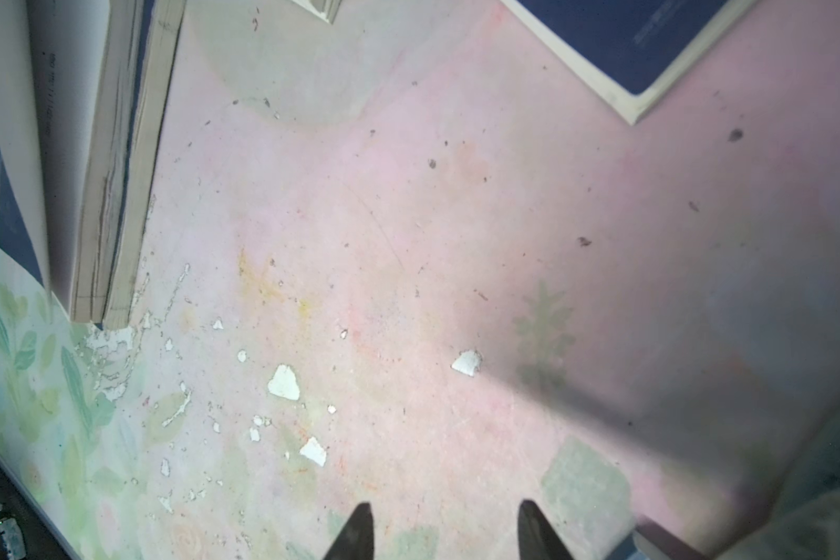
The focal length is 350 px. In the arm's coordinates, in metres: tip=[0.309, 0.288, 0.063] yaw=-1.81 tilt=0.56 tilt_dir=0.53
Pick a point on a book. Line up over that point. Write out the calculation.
Book: pixel (626, 37)
Spot straight below the gripper: (483, 437)
Error right in the image ≈ 0.044 m
Error up in the image ≈ 0.121 m
Image right, in the arm's axes = (cos(yaw), sin(yaw)) = (cos(-1.81), sin(-1.81)) = (-0.237, -0.972)
Image up, in the arm's axes = (-sin(yaw), cos(yaw)) = (0.972, -0.237)
Move = error right × image right + error up × image up = 0.044 × (-0.237, -0.972) + 0.121 × (0.972, -0.237) = (0.107, -0.071) m
Target = tip + move = (0.309, 0.288) + (0.107, -0.071) = (0.416, 0.217) m
Length of the move = √(0.107² + (-0.071)²) = 0.128 m
Lined up before the move (within 0.02 m)? 0.128 ≥ 0.02, so no
